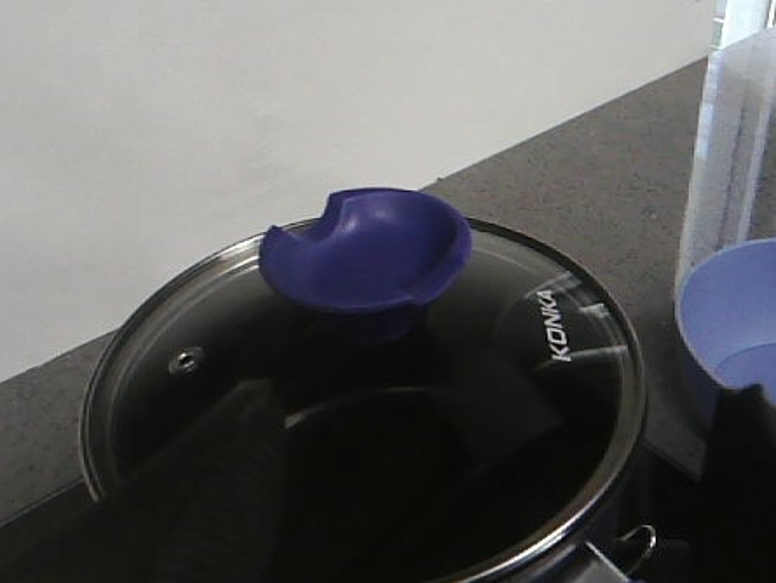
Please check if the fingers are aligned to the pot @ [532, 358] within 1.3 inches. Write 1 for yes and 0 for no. 0
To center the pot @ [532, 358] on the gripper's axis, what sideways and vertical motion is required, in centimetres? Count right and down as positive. 1.1, 6.4
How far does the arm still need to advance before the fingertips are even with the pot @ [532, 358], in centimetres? 12.8
